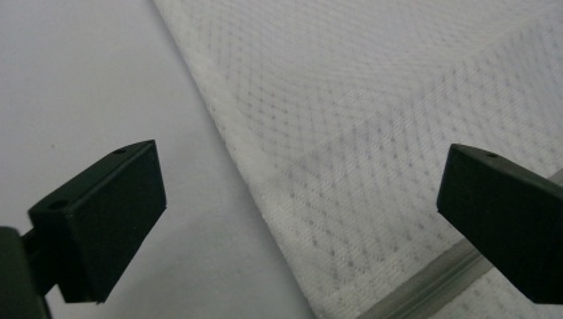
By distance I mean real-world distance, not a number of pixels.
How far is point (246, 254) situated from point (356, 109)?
87 millimetres

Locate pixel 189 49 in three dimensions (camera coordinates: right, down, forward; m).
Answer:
(-0.054, -0.064, 0.168)

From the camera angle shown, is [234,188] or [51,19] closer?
[234,188]

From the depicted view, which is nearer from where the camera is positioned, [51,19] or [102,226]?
[102,226]

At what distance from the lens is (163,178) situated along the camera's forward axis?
13.7 centimetres

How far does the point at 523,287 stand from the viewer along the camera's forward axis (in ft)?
0.218

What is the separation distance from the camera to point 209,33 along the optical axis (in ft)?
0.563

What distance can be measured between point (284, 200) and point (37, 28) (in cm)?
19.5

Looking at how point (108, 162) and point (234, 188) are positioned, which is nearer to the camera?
point (108, 162)

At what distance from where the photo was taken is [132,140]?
14.7 centimetres

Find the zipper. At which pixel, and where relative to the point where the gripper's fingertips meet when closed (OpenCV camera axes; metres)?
(430, 282), offset (0.048, 0.045, -0.001)

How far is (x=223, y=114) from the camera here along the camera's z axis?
0.146 metres

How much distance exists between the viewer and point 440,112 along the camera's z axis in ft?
0.468

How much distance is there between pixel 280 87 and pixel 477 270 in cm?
12.0

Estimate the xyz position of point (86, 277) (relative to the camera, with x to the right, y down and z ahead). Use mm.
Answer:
(-42, 25, 61)

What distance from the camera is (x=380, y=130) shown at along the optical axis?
0.450ft

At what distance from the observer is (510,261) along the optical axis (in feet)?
0.228

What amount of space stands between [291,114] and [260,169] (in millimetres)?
34
